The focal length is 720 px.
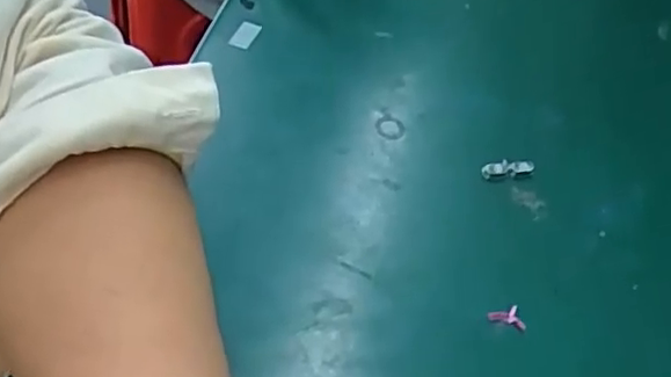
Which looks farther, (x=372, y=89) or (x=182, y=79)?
(x=372, y=89)

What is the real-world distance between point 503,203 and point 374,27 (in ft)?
0.42

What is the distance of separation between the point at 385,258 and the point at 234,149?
9.4 cm

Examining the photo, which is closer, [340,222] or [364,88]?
[340,222]

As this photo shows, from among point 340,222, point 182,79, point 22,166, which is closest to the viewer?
point 22,166

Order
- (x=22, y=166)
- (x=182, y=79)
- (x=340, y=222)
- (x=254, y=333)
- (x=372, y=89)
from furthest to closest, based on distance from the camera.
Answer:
(x=372, y=89)
(x=340, y=222)
(x=254, y=333)
(x=182, y=79)
(x=22, y=166)

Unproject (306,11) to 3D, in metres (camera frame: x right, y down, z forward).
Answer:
(-0.017, -0.105, 0.419)

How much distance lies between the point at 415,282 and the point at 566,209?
0.286ft

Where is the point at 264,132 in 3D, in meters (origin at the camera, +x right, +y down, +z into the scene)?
(-0.037, -0.029, 0.369)

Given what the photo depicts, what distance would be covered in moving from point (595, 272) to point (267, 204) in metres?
0.15

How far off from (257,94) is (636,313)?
8.24 inches

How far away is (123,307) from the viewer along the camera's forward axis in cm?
22.5

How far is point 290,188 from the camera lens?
349 mm

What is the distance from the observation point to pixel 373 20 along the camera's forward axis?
0.41 m

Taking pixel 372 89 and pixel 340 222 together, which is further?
pixel 372 89

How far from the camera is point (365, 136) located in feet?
1.20

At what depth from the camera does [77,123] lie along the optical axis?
0.24 m

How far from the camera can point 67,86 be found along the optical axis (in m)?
0.26

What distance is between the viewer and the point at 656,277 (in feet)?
1.12

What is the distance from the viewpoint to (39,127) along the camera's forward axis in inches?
9.55

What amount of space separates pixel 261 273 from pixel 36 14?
0.14 m

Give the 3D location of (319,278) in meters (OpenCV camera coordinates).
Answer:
(-0.008, 0.039, 0.318)

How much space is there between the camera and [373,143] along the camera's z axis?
0.36 metres
